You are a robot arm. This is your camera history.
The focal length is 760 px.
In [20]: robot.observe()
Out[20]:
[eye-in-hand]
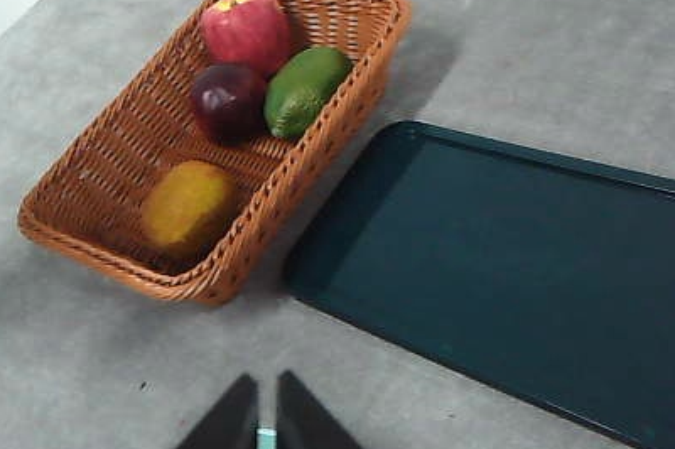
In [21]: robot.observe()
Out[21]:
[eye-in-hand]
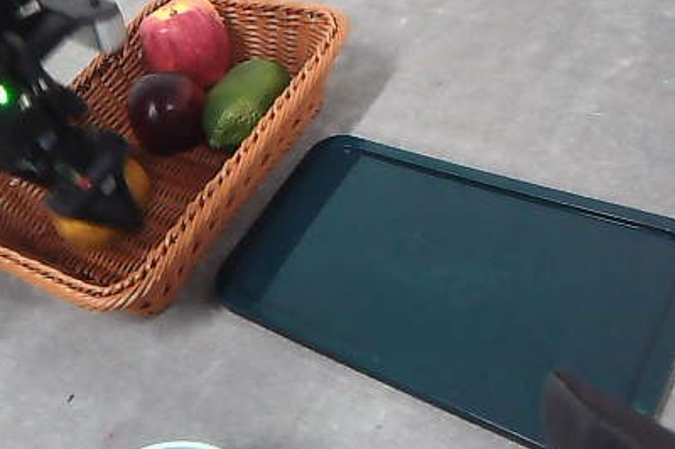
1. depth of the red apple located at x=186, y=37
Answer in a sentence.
The red apple located at x=186, y=37 appears at a camera distance of 0.581 meters.
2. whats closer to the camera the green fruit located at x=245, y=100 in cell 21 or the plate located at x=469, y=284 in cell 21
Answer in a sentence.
In the comparison between the green fruit located at x=245, y=100 in cell 21 and the plate located at x=469, y=284 in cell 21, the closer to the camera is the plate.
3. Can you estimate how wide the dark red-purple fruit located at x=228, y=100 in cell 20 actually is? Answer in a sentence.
The dark red-purple fruit located at x=228, y=100 in cell 20 is approximately 0.051 meters in width.
